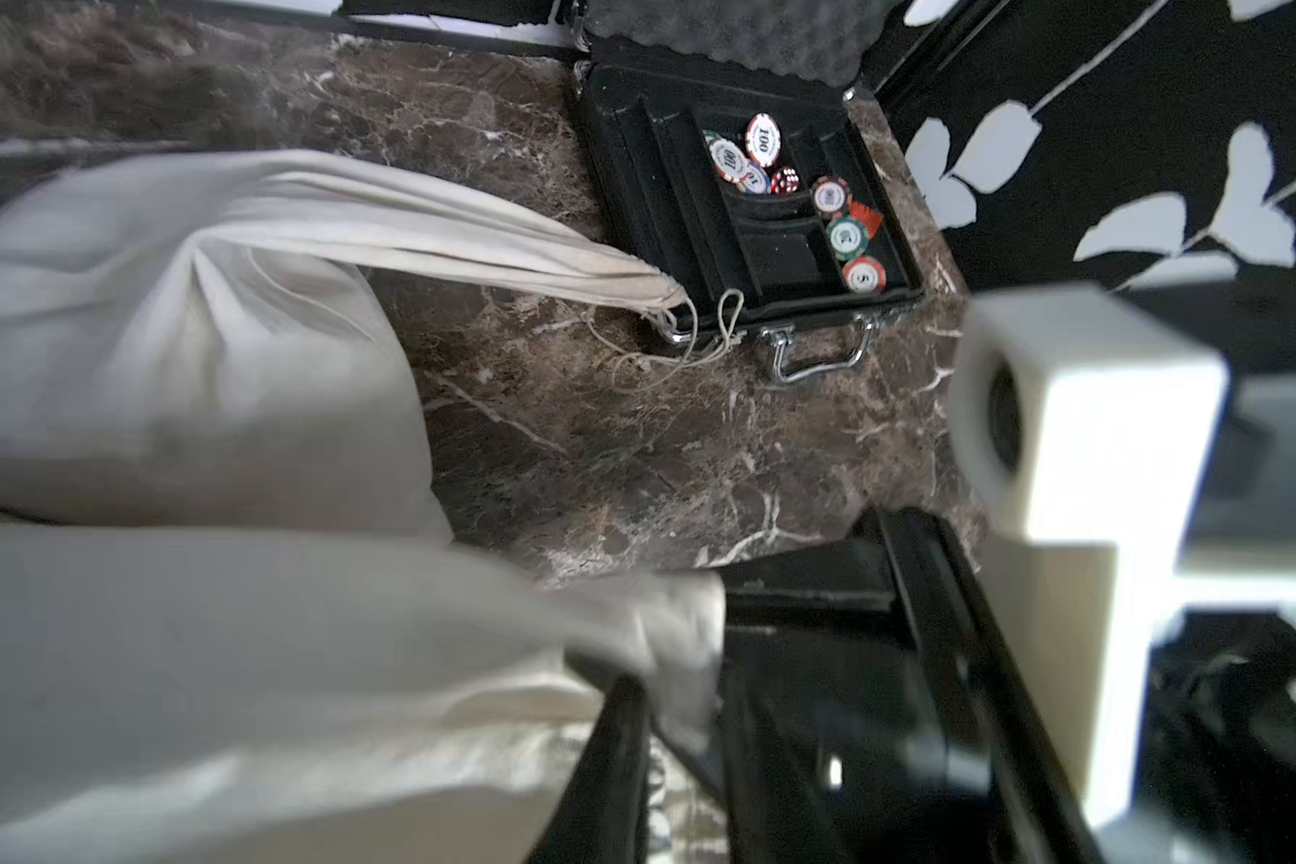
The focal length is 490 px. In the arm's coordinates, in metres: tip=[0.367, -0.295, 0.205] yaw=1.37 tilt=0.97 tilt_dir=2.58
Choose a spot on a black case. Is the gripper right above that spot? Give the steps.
Black case: pixel (728, 239)
Going straight down, the gripper lands at: (517, 665)
Error right in the image ≈ 0.116 m
Error up in the image ≈ 0.277 m
Image right, in the arm's axes = (cos(yaw), sin(yaw)) = (cos(1.37), sin(1.37)) = (0.199, 0.980)
Image up, in the arm's axes = (-sin(yaw), cos(yaw)) = (-0.980, 0.199)
Move = error right * image right + error up * image up = 0.116 * (0.199, 0.980) + 0.277 * (-0.980, 0.199) = (-0.248, 0.169) m
New position = tip + move = (0.367, -0.295) + (-0.248, 0.169) = (0.119, -0.126) m
Distance to move = sqrt((-0.248)^2 + 0.169^2) = 0.300 m
Lined up (within 0.02 m)? 0.300 >= 0.02, so no
